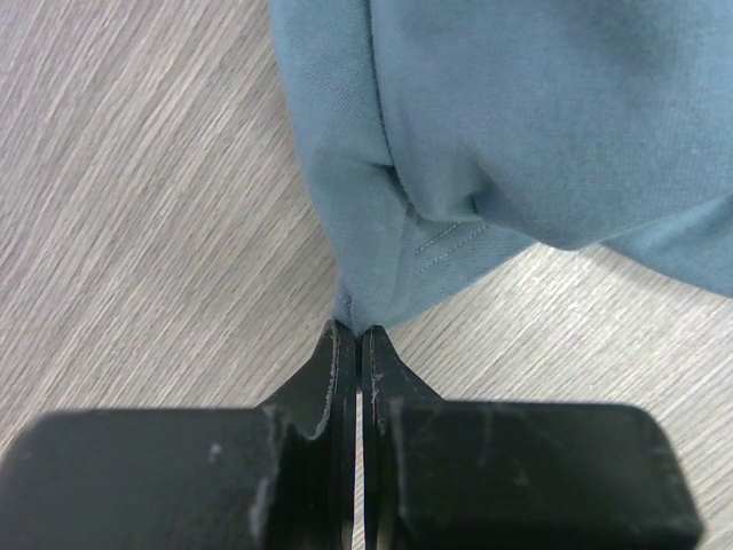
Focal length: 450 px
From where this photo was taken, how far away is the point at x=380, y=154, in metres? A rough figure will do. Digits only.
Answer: 0.13
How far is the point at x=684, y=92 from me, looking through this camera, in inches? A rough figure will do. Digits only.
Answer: 3
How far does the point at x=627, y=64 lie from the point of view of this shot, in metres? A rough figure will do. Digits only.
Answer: 0.08
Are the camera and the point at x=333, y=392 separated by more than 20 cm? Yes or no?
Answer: No.
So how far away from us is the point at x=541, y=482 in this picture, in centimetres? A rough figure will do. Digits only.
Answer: 3
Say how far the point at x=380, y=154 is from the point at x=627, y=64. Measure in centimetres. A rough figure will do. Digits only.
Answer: 7
